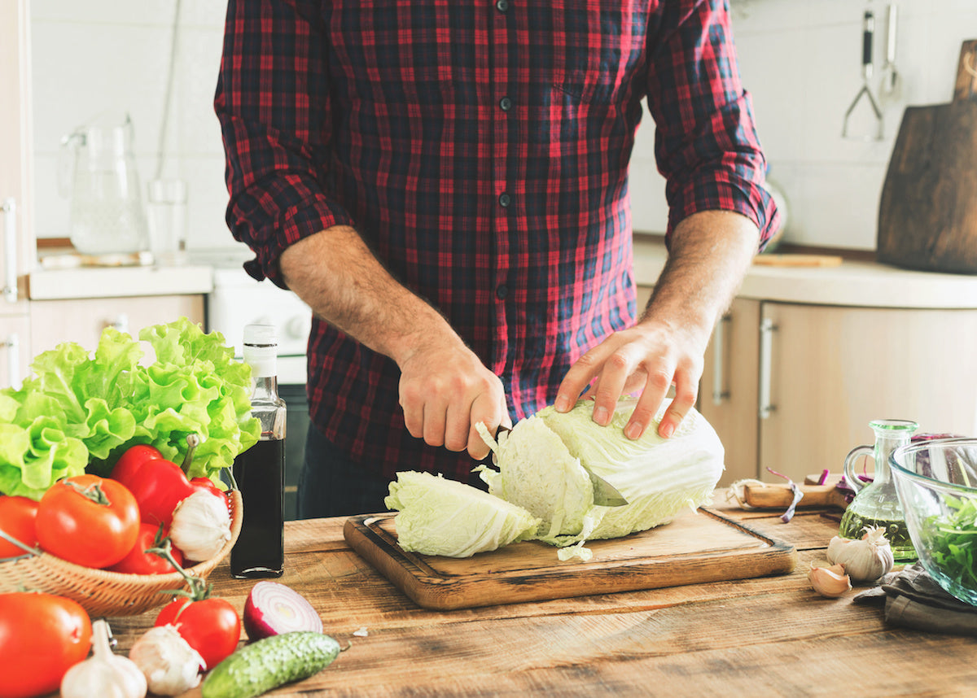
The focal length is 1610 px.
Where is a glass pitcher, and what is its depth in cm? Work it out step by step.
Pixel: (879, 489)
Opposite edges: (881, 420), (893, 556)
Apparent span = sqrt((893 - 881)**2 + (556 - 420)**2) = 137 px
Actual span ~ 12.8 cm
Depth = focal length * actual span / apparent span = 1610 * 12.8 / 137 = 150.4 cm
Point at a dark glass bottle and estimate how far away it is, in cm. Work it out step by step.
Pixel: (262, 465)
Opposite edges: (258, 577), (265, 325)
Apparent span = sqrt((265 - 258)**2 + (577 - 325)**2) = 252 px
Actual span ~ 22.2 cm
Depth = focal length * actual span / apparent span = 1610 * 22.2 / 252 = 141.8 cm
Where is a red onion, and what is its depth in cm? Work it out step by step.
Pixel: (278, 611)
Opposite edges: (244, 607), (322, 619)
Apparent span = sqrt((322 - 244)**2 + (619 - 607)**2) = 79 px
Actual span ~ 6.2 cm
Depth = focal length * actual span / apparent span = 1610 * 6.2 / 79 = 126.4 cm
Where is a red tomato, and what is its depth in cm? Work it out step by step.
Pixel: (88, 521)
Opposite edges: (37, 516), (138, 525)
Apparent span = sqrt((138 - 37)**2 + (525 - 516)**2) = 101 px
Actual span ~ 7.5 cm
Depth = focal length * actual span / apparent span = 1610 * 7.5 / 101 = 119.6 cm
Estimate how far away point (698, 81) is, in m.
1.845
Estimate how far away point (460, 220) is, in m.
1.775
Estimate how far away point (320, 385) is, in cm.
186.6
